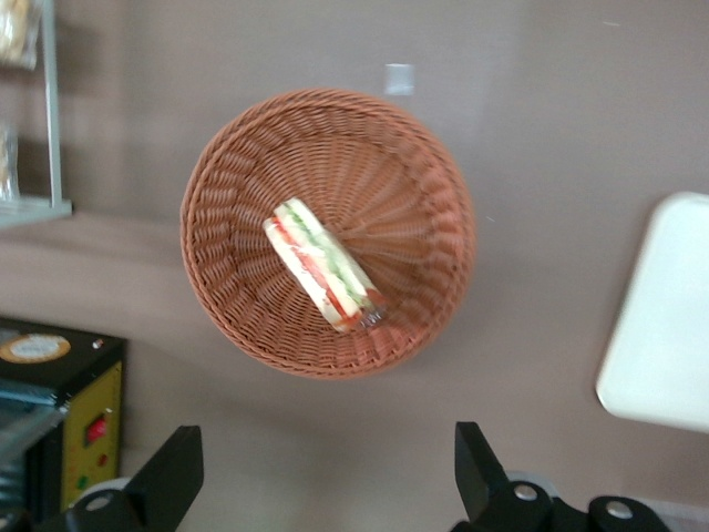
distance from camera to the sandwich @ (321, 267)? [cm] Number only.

39.5

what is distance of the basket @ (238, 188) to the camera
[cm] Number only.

45.9

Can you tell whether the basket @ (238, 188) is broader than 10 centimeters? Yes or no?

Yes.

